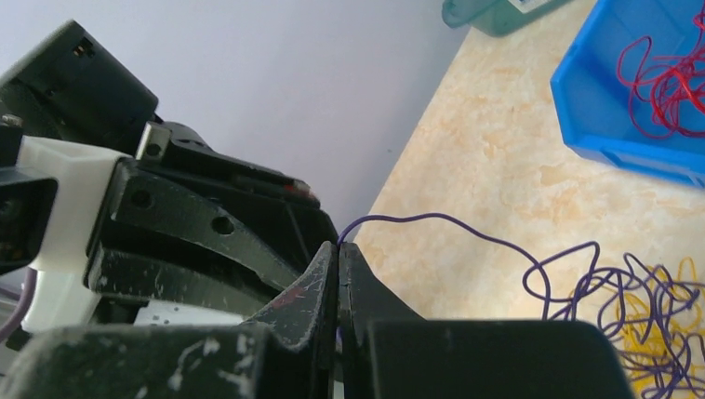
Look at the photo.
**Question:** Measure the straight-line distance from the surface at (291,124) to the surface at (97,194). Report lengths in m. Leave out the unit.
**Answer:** 0.557

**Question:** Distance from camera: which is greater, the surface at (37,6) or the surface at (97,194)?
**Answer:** surface at (37,6)

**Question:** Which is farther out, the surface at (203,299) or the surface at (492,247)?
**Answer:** surface at (492,247)

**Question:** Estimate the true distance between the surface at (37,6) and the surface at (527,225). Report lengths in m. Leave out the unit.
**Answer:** 0.699

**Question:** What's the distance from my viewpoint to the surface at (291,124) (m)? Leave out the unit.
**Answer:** 0.707

